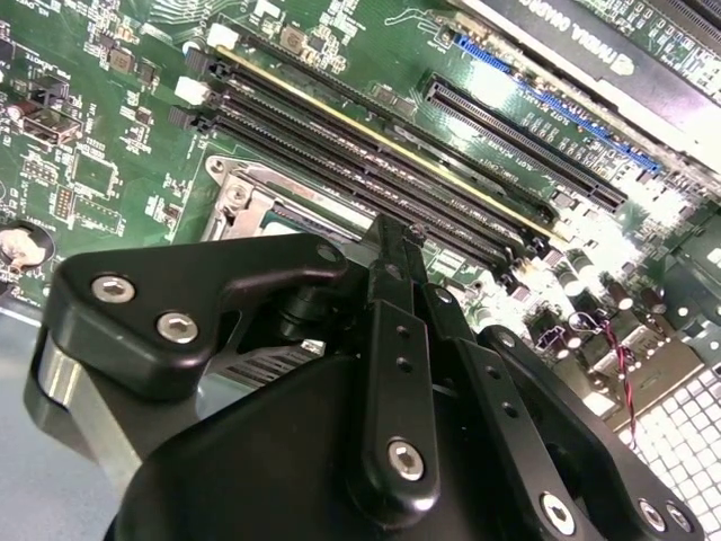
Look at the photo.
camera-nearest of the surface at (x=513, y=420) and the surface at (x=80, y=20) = The surface at (x=513, y=420).
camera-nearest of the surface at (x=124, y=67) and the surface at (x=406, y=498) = The surface at (x=406, y=498).
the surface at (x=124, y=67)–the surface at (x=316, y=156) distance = 76mm.
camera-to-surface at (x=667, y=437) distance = 183mm.
